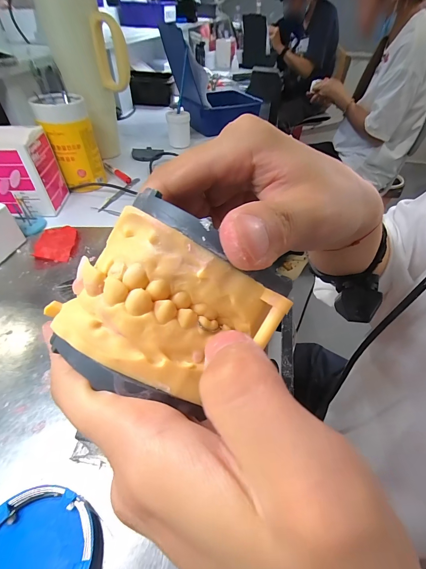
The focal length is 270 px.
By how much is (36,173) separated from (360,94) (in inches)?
47.49

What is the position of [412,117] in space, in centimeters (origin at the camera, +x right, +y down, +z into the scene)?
(73.6, -59.5, 101.8)

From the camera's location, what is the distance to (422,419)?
20.7 centimetres

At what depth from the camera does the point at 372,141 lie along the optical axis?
41.92 inches

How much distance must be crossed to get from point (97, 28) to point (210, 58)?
42.58 inches

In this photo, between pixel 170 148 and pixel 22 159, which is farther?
pixel 170 148

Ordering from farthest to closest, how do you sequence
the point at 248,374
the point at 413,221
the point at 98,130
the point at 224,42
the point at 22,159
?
the point at 224,42 → the point at 98,130 → the point at 22,159 → the point at 413,221 → the point at 248,374

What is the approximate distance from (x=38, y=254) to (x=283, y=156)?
367mm

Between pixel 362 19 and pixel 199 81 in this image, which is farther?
pixel 362 19

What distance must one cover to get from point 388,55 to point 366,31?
11.1cm

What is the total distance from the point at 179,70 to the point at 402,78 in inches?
28.75

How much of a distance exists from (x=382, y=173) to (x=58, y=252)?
1249 mm

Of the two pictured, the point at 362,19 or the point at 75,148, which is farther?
the point at 362,19

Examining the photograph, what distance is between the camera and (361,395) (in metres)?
0.305

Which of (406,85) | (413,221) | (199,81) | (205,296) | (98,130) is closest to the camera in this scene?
(205,296)

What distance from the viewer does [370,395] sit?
28.7 centimetres

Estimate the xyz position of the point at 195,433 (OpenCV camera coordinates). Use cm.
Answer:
(-0.4, 4.2, 7.1)

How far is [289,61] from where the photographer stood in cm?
175.0

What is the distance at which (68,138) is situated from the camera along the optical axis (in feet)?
1.516

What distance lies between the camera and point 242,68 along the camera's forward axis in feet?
4.882

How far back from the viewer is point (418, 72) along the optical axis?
919 millimetres

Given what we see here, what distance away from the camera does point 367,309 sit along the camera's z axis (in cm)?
24.0

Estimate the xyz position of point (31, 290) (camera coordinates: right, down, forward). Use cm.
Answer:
(-22.5, 1.3, 34.3)
